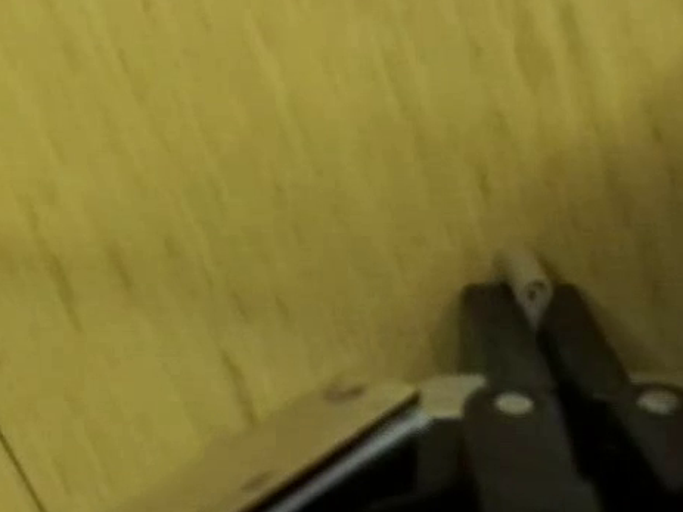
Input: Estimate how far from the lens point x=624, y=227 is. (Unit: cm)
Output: 16.7 cm
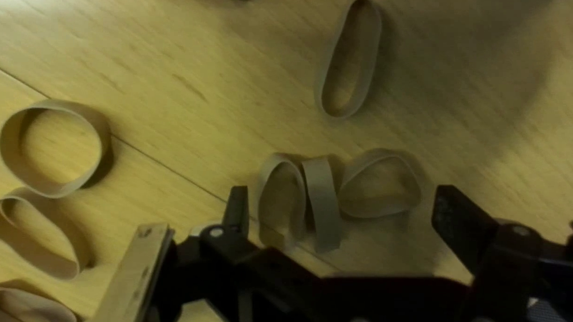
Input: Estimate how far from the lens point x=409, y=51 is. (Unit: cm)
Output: 16.4 cm
